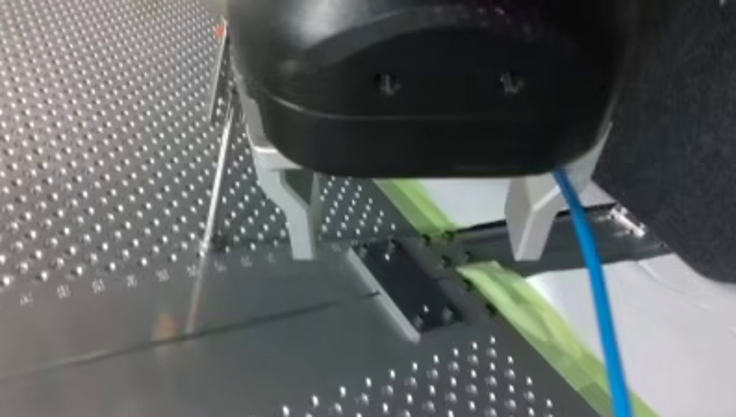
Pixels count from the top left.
**how far the point at 735,278 from the point at 241,278
[cm] Use a full sentence.**
In the real scene, the point at 735,278 and the point at 241,278 are separated by 53.3 cm, point to point.

**Give me the depth of the point at 375,225. [cm] Use a full sentence.**
The point at 375,225 appears at a camera distance of 50.8 cm.

**Find the real distance, not the image one, between the point at 121,56 and the point at 17,184. [cm] Use a full sentence.**
The straight-line distance between the point at 121,56 and the point at 17,184 is 25.9 cm.

**Say the depth of the point at 735,278. [cm] Use a full sentence.**
The point at 735,278 appears at a camera distance of 61.0 cm.

**What distance separates the point at 4,288 from the camera? [cm] Use a full sentence.**
From the viewpoint of this photo, the point at 4,288 is 33.4 cm away.

**Could you work out the distance between the point at 91,351 and the point at 4,288? [cm] Use a full sentence.**
The segment joining the point at 91,351 and the point at 4,288 has a length of 7.0 cm.

